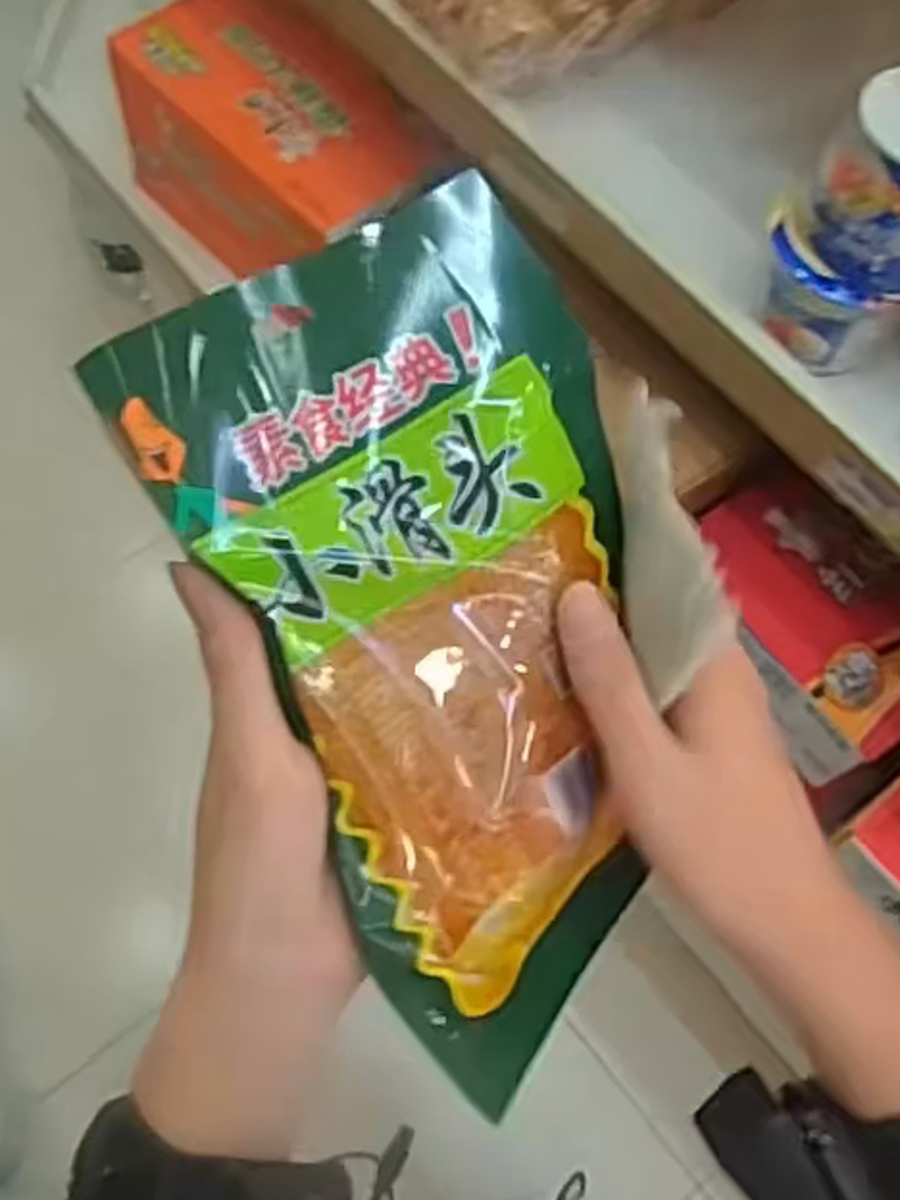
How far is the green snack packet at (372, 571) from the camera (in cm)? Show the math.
Endpoints: (138, 324), (516, 1098)
Real size ~ 28.1 cm
Size in the image = sqrt((516 - 138)**2 + (1098 - 324)**2) = 861 px
Focal length ~ 1170 px
Depth = focal length * real size / size in the image = 1170 * 28.1 / 861 = 38.2 cm
